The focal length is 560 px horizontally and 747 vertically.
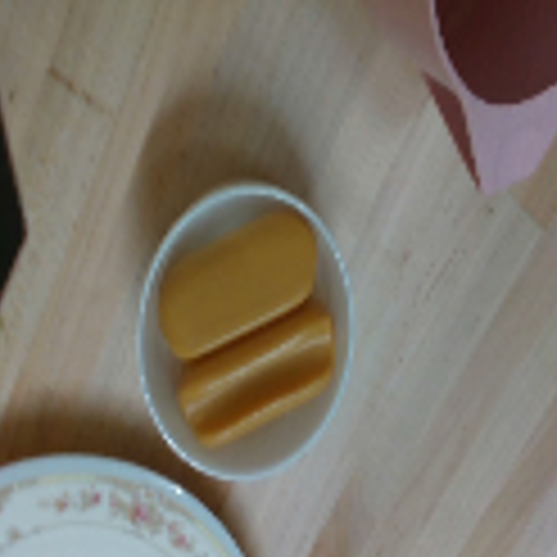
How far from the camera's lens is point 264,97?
28.7 centimetres

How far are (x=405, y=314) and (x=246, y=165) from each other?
11.6 cm

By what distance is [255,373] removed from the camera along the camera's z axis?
287 millimetres

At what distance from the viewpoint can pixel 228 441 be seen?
29.8 centimetres

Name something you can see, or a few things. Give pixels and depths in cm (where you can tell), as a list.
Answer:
- patterned plate (79, 518): 33.2 cm
- white bowl (169, 360): 29.3 cm
- pink cup (513, 79)

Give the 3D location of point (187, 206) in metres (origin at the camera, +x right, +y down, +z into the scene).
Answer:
(-0.048, -0.029, 0.295)

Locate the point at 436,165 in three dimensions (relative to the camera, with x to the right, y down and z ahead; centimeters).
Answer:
(8.7, -4.7, 30.8)

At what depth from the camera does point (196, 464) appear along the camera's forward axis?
0.956 ft

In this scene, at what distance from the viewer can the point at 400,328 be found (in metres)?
0.33

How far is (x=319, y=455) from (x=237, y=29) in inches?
7.62

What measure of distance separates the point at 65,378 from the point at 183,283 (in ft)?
0.29

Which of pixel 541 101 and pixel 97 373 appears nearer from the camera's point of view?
pixel 541 101

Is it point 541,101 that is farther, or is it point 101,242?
point 101,242

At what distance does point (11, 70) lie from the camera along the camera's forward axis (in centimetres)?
26.6

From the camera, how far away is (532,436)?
1.201 feet

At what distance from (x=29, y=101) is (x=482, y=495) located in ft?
1.06

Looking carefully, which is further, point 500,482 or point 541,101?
point 500,482

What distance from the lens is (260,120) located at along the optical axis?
0.949 ft
